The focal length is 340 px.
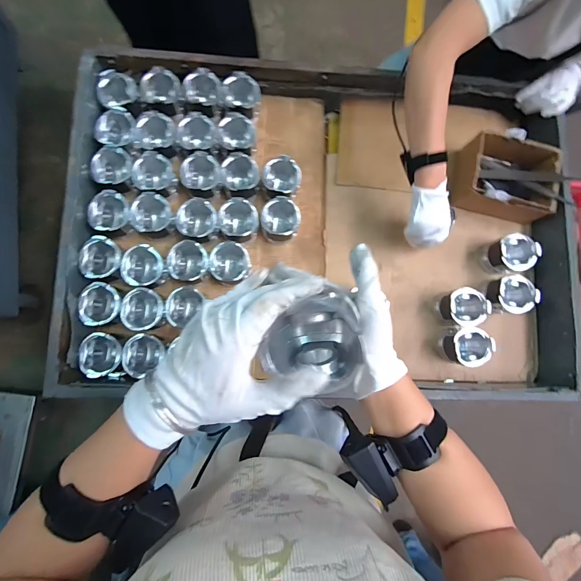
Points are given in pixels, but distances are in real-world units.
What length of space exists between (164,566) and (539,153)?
3.438 feet

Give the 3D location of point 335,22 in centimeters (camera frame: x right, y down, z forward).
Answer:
(19.9, -116.3, 147.4)

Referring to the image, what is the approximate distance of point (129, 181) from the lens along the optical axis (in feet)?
2.408

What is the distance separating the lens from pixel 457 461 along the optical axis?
0.324 metres

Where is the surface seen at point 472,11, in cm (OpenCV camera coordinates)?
(29.2, -44.6, 54.0)

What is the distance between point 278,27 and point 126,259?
1598 mm

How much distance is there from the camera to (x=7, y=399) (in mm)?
1024

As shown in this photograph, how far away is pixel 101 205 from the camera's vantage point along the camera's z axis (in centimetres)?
72.2

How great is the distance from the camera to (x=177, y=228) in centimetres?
72.2

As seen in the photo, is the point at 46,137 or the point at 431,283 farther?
the point at 46,137

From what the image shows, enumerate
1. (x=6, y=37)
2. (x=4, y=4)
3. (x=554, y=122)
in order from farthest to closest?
(x=4, y=4) → (x=6, y=37) → (x=554, y=122)

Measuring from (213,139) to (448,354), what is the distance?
0.718 m

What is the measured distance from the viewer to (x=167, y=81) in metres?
0.750

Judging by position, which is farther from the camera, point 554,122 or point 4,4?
point 4,4

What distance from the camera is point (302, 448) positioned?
446 mm

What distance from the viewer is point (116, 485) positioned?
10.63 inches

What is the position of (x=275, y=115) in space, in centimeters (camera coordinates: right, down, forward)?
(-3.6, -43.7, 84.9)

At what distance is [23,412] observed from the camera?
1067 millimetres

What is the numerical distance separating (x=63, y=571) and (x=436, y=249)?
83.8 cm

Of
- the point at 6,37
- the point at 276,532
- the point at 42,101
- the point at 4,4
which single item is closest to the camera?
the point at 276,532

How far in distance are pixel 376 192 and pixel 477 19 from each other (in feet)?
1.171

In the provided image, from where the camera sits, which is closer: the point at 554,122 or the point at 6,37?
the point at 554,122

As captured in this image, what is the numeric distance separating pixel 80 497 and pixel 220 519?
0.110 m
